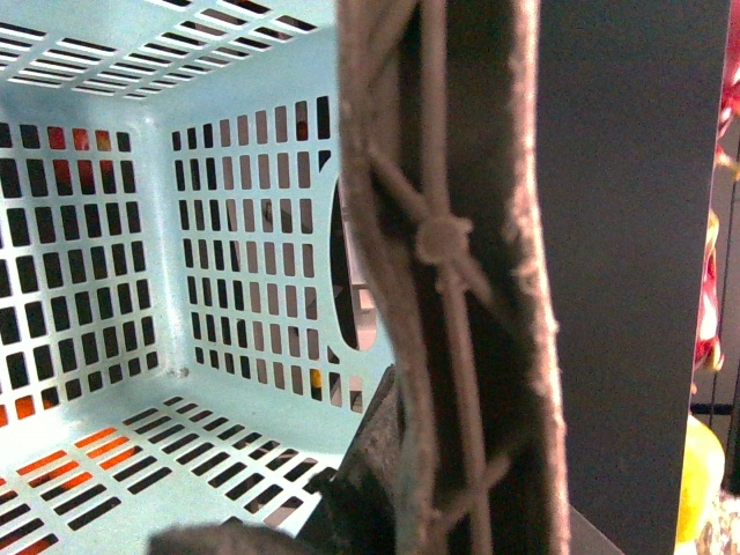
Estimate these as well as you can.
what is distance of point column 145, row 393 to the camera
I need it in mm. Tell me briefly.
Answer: Roughly 336 millimetres from the viewpoint.
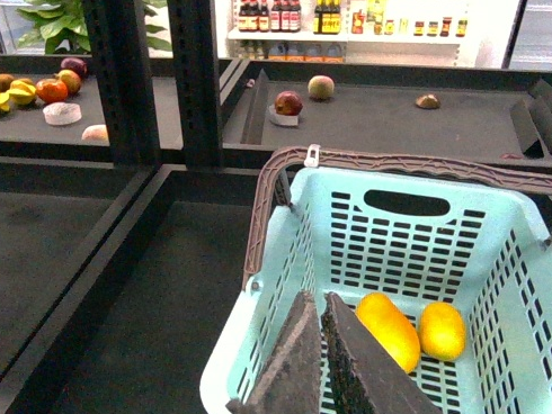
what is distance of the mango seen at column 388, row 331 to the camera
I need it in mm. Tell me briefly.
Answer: Roughly 531 millimetres from the viewpoint.
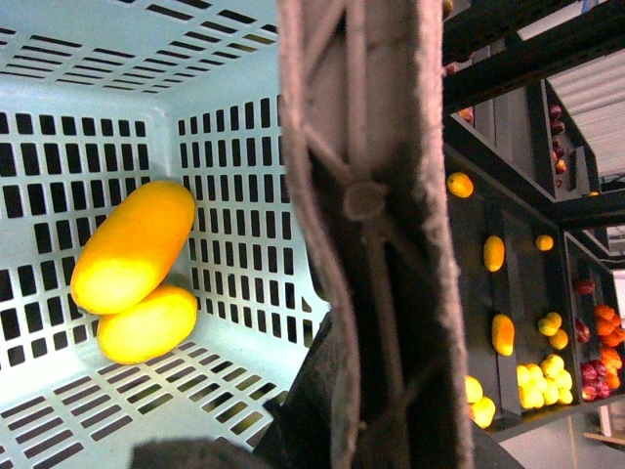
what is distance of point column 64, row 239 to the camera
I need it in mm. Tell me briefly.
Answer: Roughly 280 millimetres from the viewpoint.
